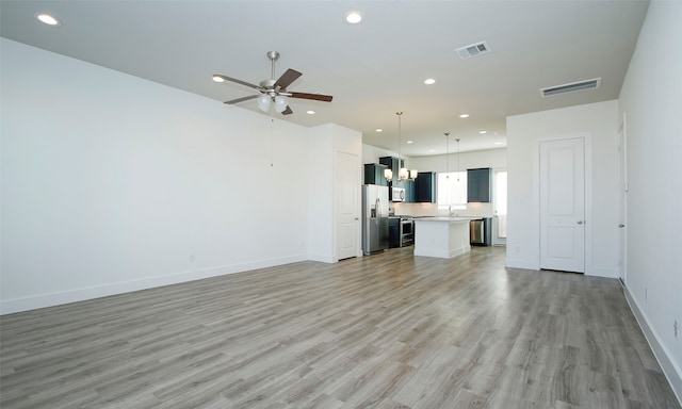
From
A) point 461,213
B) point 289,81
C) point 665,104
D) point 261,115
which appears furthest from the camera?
point 461,213

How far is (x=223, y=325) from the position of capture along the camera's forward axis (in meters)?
3.19

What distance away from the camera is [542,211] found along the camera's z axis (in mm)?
5945

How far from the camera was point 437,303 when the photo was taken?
12.8ft

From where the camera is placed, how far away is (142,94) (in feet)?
14.9

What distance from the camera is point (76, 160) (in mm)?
3955

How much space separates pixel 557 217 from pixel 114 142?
287 inches

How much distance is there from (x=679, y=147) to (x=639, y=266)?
1.95m

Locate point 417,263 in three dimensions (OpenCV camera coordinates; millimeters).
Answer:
(1591, 1235, 6621)

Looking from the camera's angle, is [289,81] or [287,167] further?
[287,167]

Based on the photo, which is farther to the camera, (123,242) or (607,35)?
(123,242)

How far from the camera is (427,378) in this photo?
2193 mm

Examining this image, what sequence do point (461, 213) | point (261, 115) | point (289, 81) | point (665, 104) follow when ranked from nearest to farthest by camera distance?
point (665, 104), point (289, 81), point (261, 115), point (461, 213)

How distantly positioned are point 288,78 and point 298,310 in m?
2.53

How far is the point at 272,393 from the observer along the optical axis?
2.02 meters

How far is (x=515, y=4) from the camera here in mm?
2811

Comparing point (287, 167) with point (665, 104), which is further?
point (287, 167)

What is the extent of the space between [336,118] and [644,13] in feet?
15.0

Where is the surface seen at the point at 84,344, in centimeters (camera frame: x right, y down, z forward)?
(-222, 121, 274)

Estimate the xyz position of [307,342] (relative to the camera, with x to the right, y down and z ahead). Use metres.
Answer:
(-0.29, 1.21, 2.79)

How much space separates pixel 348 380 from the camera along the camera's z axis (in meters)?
2.17

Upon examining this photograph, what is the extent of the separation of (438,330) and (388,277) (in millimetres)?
2295

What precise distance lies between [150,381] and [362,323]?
73.3 inches
